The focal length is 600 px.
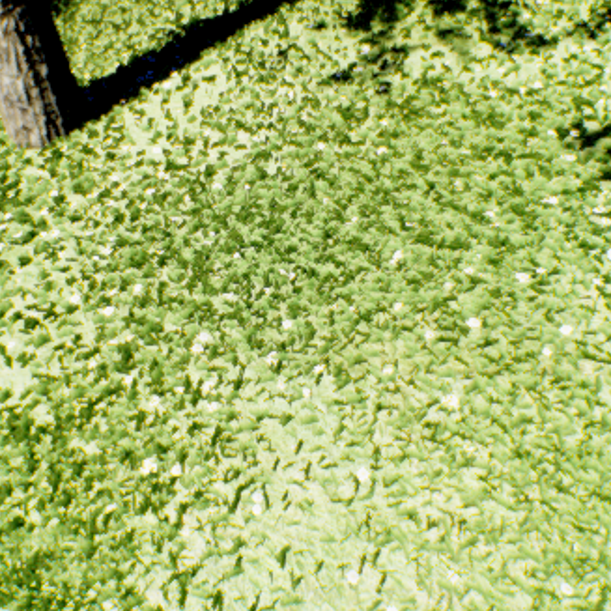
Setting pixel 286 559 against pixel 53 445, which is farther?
pixel 53 445

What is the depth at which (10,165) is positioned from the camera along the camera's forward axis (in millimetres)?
5659

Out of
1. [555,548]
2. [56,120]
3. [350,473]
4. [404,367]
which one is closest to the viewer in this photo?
[555,548]

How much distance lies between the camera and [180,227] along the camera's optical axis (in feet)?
15.7

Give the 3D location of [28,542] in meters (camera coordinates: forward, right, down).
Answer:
(3.24, -1.49, 1.25)

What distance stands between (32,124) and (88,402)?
10.8 ft

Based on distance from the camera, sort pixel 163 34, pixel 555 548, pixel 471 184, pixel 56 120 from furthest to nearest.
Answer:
pixel 163 34, pixel 56 120, pixel 471 184, pixel 555 548

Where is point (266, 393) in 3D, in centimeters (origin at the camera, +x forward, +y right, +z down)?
(375, -26, 53)

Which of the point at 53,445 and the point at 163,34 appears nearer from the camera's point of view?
the point at 53,445

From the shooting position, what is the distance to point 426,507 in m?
3.24

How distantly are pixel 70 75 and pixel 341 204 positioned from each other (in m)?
3.14

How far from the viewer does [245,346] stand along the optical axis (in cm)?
395

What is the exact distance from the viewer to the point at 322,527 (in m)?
3.21

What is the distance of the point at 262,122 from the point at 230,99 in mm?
561

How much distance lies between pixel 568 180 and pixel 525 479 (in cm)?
240

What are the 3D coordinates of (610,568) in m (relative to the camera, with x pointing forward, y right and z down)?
(2.97, 1.38, 1.18)

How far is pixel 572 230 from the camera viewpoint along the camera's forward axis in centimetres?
428

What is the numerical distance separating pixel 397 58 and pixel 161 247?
325cm

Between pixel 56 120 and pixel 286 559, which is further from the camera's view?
pixel 56 120

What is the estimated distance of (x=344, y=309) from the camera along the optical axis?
403 cm

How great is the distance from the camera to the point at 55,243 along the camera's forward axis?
484 cm

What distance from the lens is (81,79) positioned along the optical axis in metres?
6.57

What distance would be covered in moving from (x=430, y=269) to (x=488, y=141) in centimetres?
143
